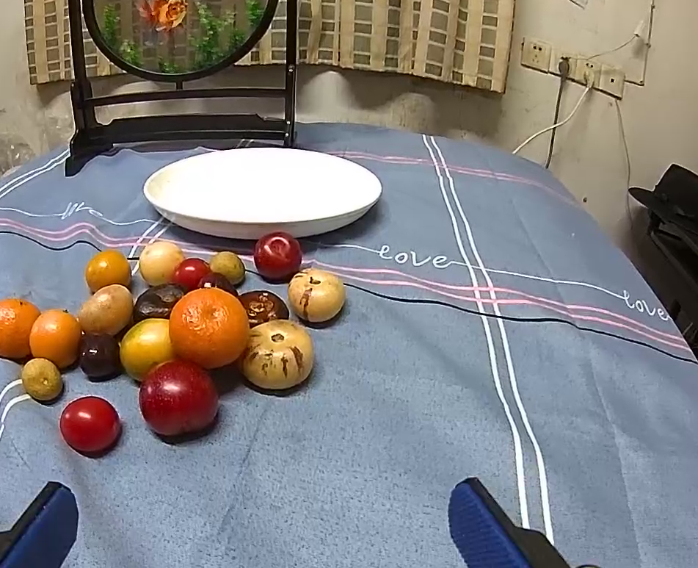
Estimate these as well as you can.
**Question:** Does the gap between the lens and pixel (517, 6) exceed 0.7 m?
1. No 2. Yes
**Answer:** 2.

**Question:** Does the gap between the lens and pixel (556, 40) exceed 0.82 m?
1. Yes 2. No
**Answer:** 1.

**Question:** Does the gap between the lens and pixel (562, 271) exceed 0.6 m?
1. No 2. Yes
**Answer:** 1.

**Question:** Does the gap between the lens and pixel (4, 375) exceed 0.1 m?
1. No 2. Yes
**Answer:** 2.

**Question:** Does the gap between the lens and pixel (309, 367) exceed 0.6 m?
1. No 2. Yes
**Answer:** 1.

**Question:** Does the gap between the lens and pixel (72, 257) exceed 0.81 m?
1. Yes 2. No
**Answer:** 2.

